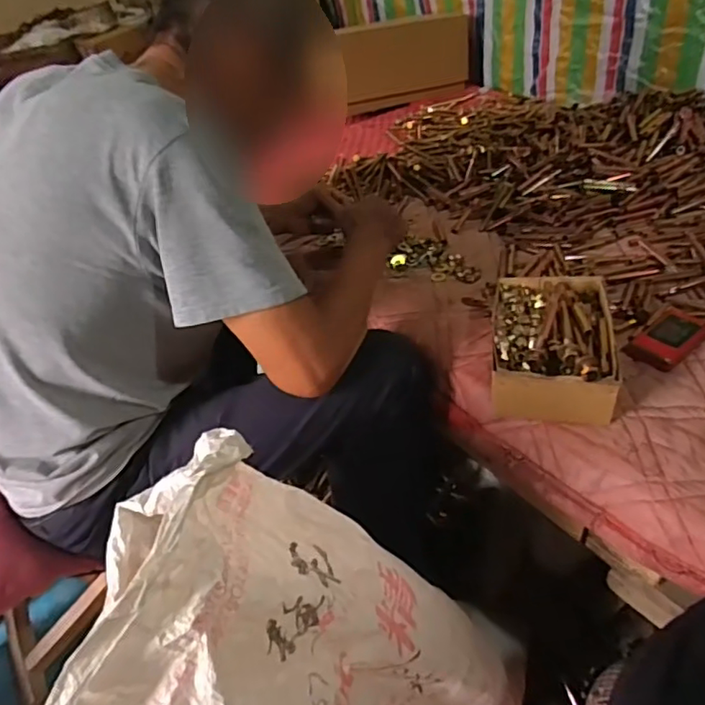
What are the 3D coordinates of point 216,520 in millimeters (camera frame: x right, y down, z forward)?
(-105, 130, 440)

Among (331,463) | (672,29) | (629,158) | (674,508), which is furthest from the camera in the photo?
(672,29)

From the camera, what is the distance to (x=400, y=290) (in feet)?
2.90

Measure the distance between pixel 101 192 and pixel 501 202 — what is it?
0.71 metres

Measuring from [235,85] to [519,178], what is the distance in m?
0.58

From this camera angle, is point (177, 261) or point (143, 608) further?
point (177, 261)

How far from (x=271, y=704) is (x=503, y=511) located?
73.8 cm

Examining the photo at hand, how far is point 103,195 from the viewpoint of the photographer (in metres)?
0.54

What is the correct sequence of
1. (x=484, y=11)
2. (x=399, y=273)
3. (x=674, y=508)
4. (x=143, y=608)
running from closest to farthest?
1. (x=143, y=608)
2. (x=674, y=508)
3. (x=399, y=273)
4. (x=484, y=11)

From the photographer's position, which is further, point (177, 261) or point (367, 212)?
point (367, 212)

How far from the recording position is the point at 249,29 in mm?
655

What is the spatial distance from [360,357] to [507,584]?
601 millimetres

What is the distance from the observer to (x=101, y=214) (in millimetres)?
544

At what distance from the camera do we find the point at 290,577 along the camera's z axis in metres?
0.45

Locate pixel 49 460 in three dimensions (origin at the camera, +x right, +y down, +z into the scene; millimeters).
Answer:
(-342, 122, 642)

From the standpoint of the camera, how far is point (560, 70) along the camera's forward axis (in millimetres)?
1434

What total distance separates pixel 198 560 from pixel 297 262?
2.129 feet

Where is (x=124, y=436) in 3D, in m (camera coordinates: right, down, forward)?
(-0.266, 0.098, 0.665)

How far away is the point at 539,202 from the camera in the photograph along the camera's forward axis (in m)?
0.96

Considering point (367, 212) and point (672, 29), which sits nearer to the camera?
point (367, 212)

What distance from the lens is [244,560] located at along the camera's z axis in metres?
0.43

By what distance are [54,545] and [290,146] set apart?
1.916 feet

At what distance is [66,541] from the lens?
68.0 cm
